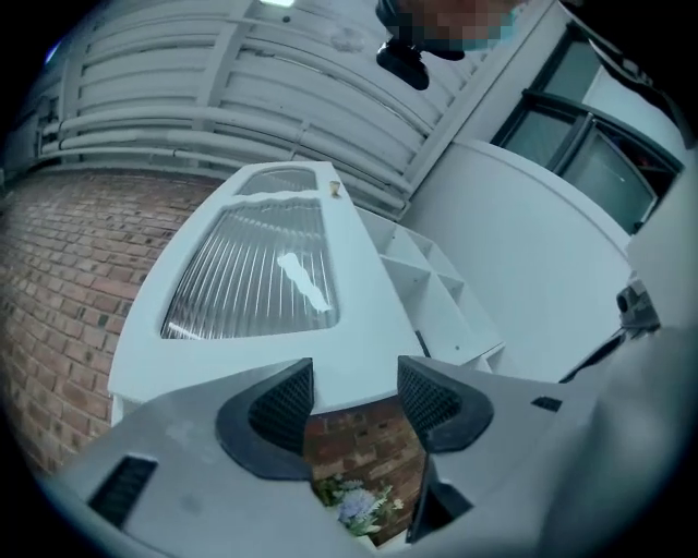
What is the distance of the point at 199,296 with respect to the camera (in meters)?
0.120

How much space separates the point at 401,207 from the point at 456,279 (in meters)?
0.949

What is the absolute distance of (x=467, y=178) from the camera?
1.027 m

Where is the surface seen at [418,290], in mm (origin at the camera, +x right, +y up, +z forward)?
(253, -44, 603)

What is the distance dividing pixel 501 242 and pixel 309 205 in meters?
1.167

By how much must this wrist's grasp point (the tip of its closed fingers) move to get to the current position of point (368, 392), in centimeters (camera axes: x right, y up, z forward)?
(0.3, -2.3, -1.3)

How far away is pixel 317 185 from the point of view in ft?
0.823

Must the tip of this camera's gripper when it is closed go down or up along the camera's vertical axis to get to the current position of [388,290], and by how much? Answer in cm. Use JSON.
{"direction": "up", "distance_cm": 4.4}

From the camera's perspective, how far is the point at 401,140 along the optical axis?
1244 mm

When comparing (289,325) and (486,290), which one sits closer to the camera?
(289,325)

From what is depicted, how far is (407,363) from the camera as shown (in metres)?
0.082

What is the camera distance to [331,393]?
0.094 metres

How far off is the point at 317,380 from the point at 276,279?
3.63 inches

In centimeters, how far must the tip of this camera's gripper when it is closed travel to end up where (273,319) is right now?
7.4

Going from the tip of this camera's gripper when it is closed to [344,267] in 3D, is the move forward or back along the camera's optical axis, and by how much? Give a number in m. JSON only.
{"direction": "forward", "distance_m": 0.035}

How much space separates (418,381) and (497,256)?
1.172 m

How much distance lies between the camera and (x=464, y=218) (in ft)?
3.455

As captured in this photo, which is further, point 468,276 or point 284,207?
point 468,276

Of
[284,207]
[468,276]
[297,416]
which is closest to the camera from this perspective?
[297,416]

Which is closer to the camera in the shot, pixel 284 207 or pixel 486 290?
pixel 284 207

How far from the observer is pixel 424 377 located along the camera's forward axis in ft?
0.216

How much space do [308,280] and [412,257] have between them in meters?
0.603

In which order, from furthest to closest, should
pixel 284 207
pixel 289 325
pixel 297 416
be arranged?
pixel 284 207, pixel 289 325, pixel 297 416

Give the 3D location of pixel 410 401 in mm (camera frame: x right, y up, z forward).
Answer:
(32, -67, 75)

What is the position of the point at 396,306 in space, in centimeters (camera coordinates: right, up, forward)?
(3.7, -2.3, 13.2)

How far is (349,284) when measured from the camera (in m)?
0.137

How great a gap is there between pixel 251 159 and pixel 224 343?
49.31 inches
